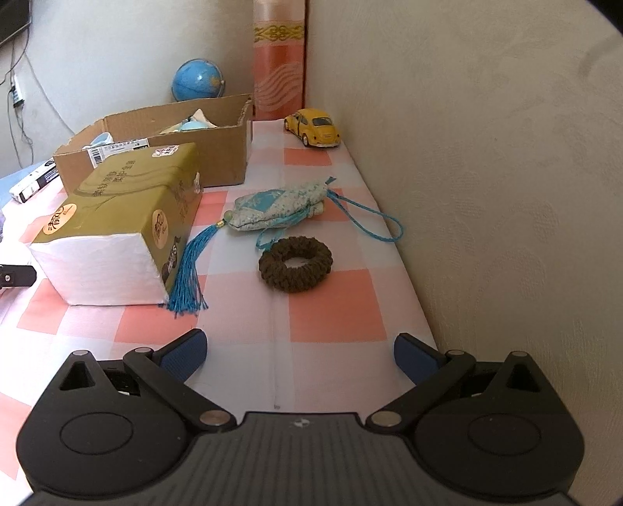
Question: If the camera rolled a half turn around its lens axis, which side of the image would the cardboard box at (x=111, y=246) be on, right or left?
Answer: right

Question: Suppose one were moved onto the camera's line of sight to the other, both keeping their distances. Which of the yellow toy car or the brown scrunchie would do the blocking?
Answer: the brown scrunchie

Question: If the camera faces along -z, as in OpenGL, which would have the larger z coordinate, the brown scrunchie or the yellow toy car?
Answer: the brown scrunchie

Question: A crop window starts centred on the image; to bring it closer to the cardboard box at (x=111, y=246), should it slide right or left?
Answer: left

